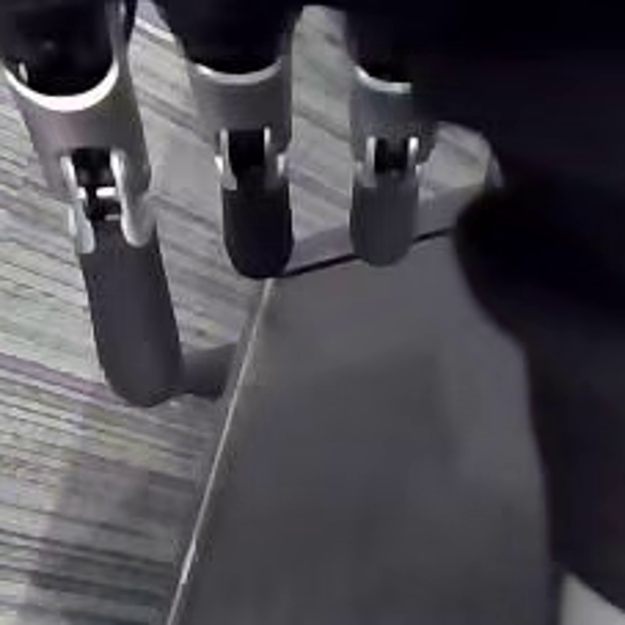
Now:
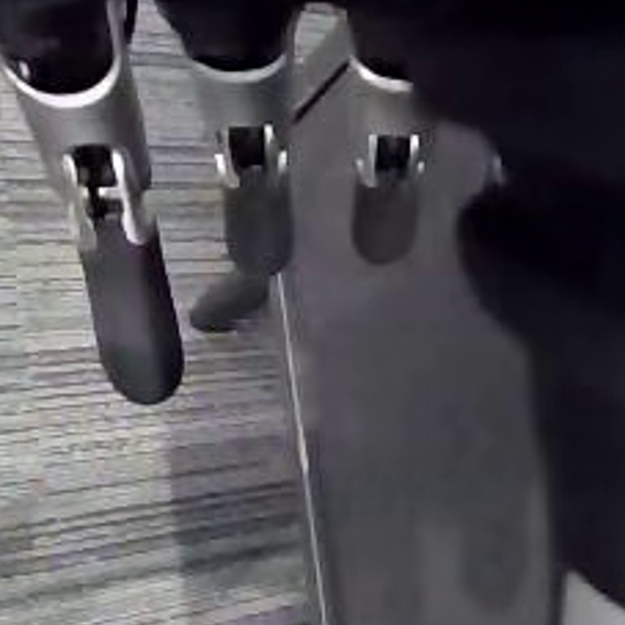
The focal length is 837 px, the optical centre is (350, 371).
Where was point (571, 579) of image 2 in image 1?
on the gripper
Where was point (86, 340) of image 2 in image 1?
[30, 353]
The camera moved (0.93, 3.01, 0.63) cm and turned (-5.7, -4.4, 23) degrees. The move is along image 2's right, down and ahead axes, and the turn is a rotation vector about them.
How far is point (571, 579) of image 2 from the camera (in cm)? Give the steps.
Match in image 1: it moves with the camera, so can't triangulate
Depth by eye ≈ 8.3 cm
